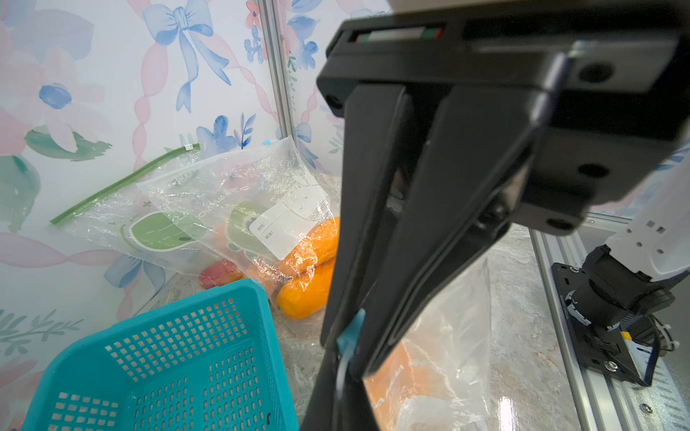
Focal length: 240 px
depth to the spot at pixel (404, 100): 3 in
depth to the spot at pixel (229, 377): 15 in
depth to the spot at pixel (298, 387): 14 in
depth to the spot at pixel (509, 117): 2 in
depth to the spot at pixel (420, 37): 3 in
depth to the spot at pixel (489, 345): 16 in
